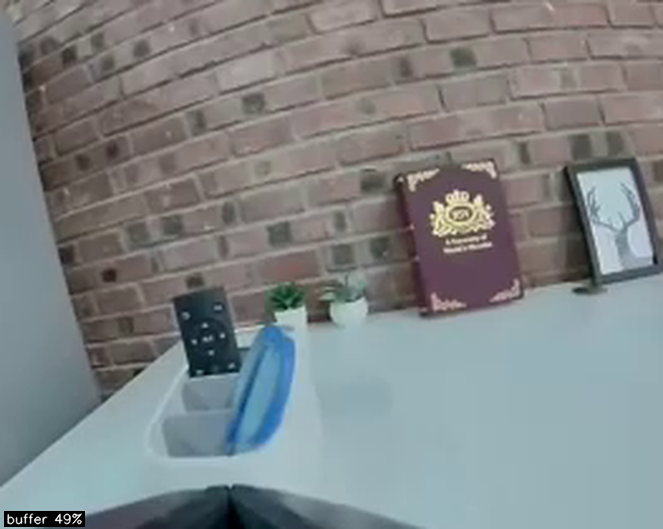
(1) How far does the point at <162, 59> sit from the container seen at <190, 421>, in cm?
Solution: about 67.7 cm
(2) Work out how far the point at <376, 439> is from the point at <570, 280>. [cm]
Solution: about 55.4 cm
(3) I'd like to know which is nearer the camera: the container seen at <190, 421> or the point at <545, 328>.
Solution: the container seen at <190, 421>
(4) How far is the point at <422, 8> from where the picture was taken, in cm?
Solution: about 61.7 cm
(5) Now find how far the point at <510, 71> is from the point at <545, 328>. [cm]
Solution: about 43.4 cm
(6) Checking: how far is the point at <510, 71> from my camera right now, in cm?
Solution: about 63.2 cm
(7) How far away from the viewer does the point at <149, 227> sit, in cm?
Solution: about 67.6 cm
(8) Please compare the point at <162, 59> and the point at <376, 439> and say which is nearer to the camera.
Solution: the point at <376, 439>
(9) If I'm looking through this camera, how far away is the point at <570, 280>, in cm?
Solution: about 68.2 cm
